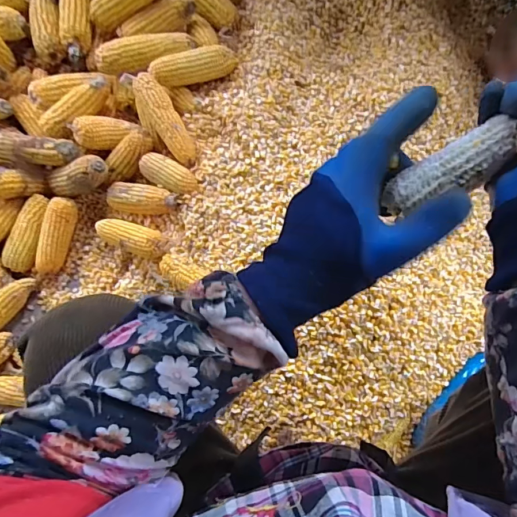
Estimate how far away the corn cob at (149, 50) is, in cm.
80.3
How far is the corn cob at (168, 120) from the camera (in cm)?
79.1
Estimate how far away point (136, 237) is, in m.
0.766
